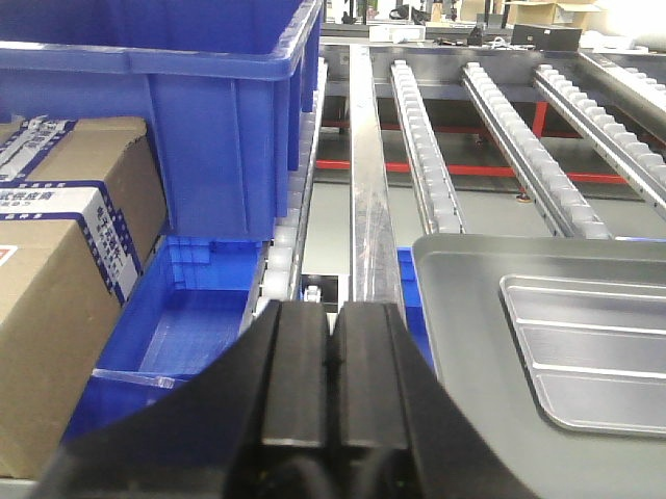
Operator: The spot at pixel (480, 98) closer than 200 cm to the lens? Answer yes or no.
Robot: yes
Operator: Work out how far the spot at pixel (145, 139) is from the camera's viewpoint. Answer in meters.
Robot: about 0.398 m
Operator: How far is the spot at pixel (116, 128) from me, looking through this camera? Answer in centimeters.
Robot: about 39.7 cm
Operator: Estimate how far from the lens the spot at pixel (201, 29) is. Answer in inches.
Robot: about 30.5 in
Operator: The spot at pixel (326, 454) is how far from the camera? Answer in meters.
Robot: about 0.076 m
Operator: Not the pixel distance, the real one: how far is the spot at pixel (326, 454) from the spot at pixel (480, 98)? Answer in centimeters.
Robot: about 92.8 cm
